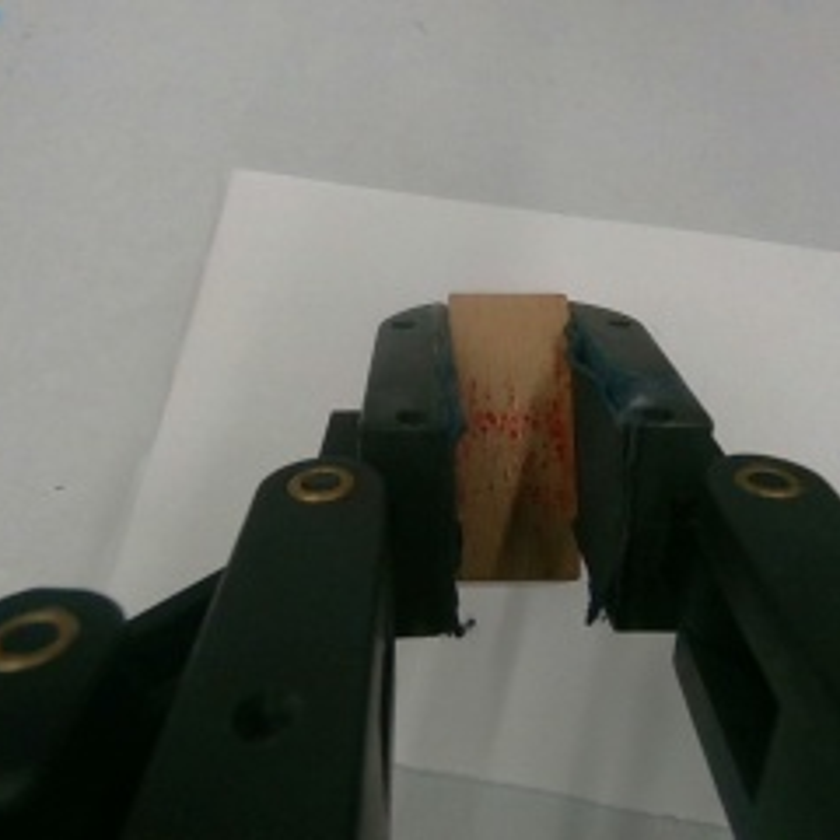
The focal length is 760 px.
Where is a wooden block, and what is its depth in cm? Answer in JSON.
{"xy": [512, 453], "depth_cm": 10.5}
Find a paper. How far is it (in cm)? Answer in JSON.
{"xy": [827, 344], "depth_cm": 13.9}
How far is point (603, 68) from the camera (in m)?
0.156
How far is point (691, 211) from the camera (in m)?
0.147
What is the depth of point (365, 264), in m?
0.149
